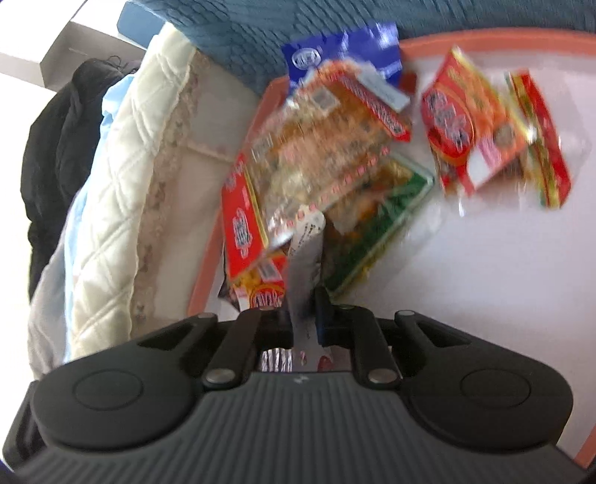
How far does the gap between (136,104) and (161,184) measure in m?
0.098

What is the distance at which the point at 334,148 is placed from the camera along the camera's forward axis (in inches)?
6.59

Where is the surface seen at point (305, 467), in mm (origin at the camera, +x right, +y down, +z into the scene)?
(0, 38, 32)

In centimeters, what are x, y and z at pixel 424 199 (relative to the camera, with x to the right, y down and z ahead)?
(7.0, -1.8, 14.8)

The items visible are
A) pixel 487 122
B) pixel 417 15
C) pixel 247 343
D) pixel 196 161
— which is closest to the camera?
pixel 247 343

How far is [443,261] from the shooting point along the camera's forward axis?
0.441ft

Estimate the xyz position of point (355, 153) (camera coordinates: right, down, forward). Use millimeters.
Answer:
(32, -47, 160)

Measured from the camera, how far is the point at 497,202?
11.9cm

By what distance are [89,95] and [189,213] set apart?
0.485 meters

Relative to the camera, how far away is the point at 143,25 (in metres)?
1.098

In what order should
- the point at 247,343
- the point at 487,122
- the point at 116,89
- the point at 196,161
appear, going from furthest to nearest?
the point at 116,89 → the point at 196,161 → the point at 487,122 → the point at 247,343

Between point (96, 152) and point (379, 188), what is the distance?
0.532 m

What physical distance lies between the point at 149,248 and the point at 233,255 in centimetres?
8.1

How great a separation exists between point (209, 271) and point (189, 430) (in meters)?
0.226

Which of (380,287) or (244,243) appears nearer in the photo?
(380,287)

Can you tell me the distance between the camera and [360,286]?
0.165 metres

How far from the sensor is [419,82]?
16.6cm

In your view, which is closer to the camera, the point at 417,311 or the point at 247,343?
the point at 247,343

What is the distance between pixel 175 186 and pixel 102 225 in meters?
0.082

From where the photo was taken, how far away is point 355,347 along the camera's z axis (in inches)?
2.74

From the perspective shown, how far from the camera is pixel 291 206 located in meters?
0.177

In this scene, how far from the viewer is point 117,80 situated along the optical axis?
0.460 m

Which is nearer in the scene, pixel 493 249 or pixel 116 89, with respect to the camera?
pixel 493 249
